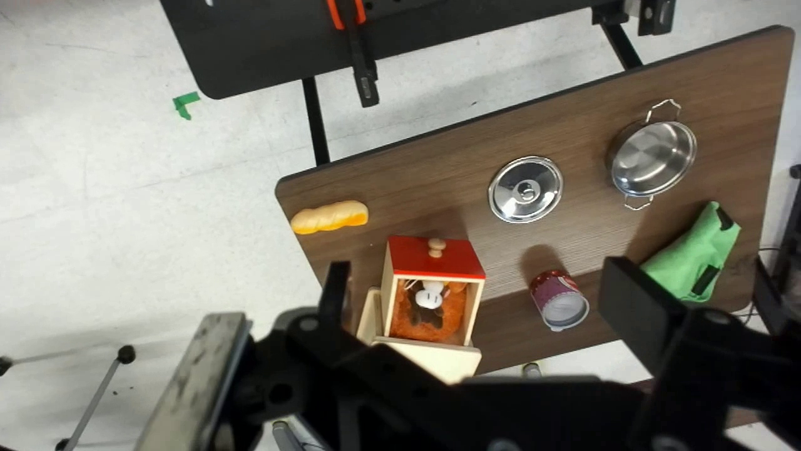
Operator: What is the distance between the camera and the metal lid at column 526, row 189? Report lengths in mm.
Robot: about 600 millimeters
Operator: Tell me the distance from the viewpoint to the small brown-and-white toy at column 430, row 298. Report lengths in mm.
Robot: about 605 millimeters
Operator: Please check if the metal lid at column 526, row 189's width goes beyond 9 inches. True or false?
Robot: false
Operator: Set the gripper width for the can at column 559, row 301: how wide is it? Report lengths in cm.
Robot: about 6 centimeters
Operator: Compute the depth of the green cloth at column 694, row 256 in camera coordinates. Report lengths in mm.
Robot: about 612 millimeters
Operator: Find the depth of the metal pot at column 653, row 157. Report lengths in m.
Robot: about 0.57 meters
